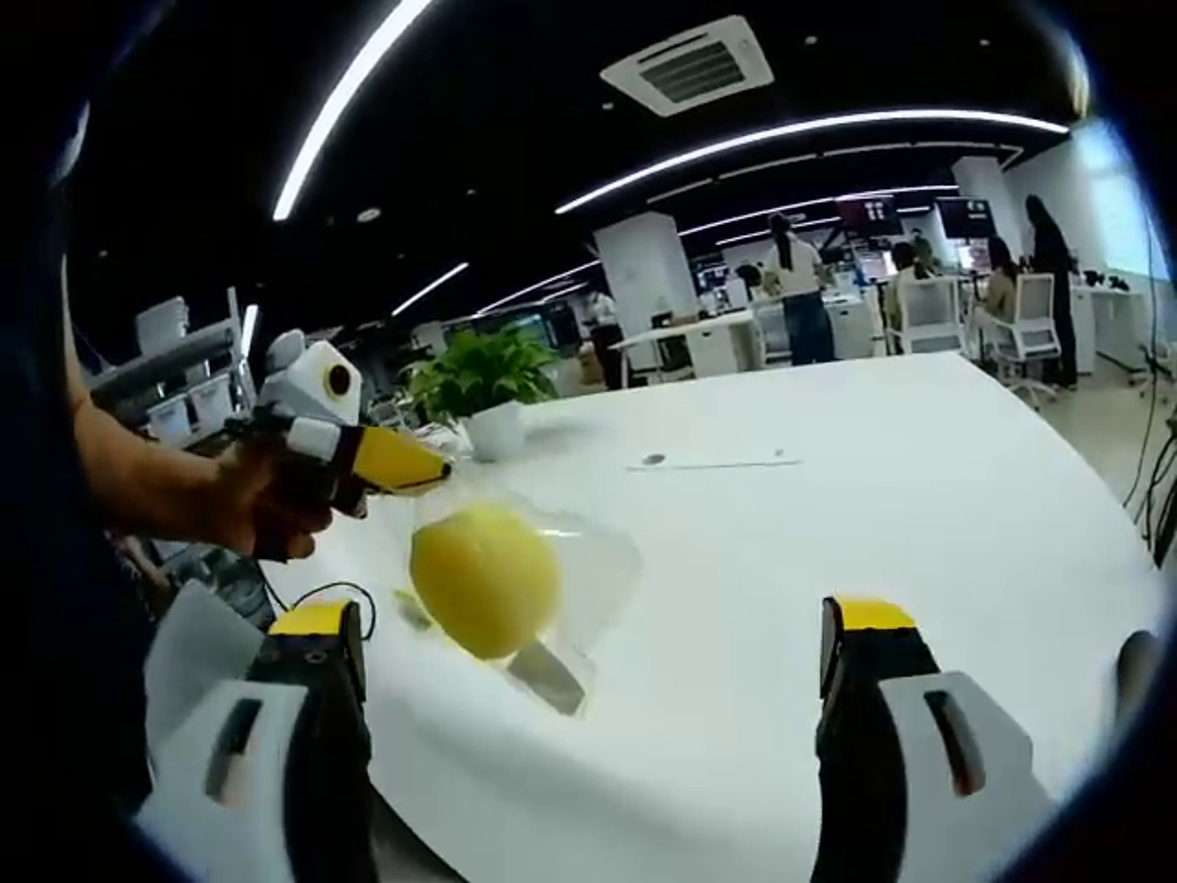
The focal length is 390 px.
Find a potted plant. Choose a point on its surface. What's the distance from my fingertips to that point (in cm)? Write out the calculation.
Where the fingertips would meet: pixel (624, 594), depth ≈ 12.8 cm
Potted plant: pixel (484, 378), depth ≈ 86.4 cm
Forward = object depth - fingertip depth = 86.4 - 12.8 = 73.6 cm
Right of the fingertips ≈ -25.9 cm
Down from the fingertips ≈ -18.9 cm
Total distance = sqrt(forward^2 + right^2 + down^2) = sqrt(73.6^2 + (-25.9)^2 + (-18.9)^2) = 80.3 cm
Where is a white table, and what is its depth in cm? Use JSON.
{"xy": [922, 497], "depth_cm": 30.6}
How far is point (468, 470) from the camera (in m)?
0.93
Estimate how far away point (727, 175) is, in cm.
398.4
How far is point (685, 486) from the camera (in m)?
0.53
